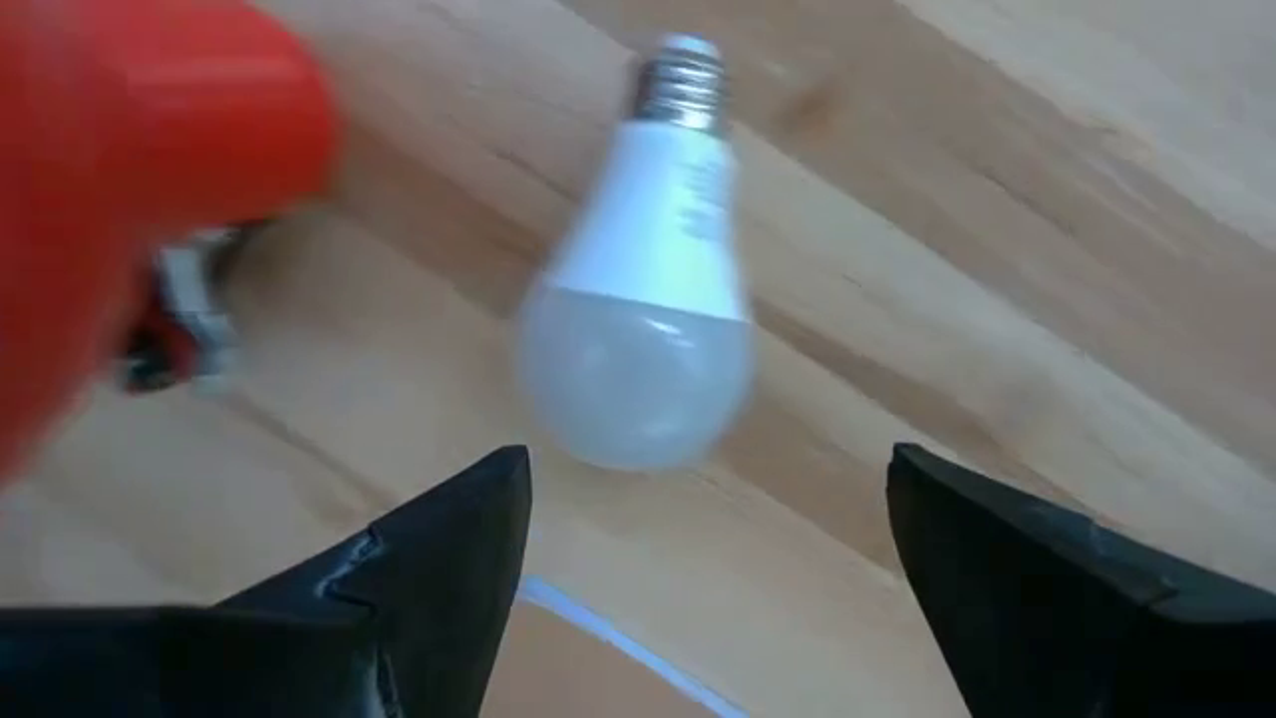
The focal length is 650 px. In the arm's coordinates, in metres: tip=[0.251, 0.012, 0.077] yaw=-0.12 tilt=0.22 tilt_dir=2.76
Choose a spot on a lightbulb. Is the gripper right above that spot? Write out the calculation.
Lightbulb: pixel (642, 310)
Going straight down, the gripper lands at: (737, 382)
Offset right in the picture ≈ -0.020 m
Offset up in the picture ≈ 0.019 m
Picture right, in the arm's axes = (cos(yaw), sin(yaw)) = (cos(-0.12), sin(-0.12)) = (0.993, -0.120)
Picture up, in the arm's axes = (-sin(yaw), cos(yaw)) = (0.120, 0.993)
Move = offset right × picture right + offset up × picture up = -0.020 × (0.993, -0.120) + 0.019 × (0.120, 0.993) = (-0.018, 0.021) m
Goal = tip + move = (0.251, 0.012) + (-0.018, 0.021) = (0.233, 0.033) m
Distance to move = √((-0.018)² + 0.021²) = 0.028 m
Lined up (within 0.02 m)? 0.028 ≥ 0.02, so no
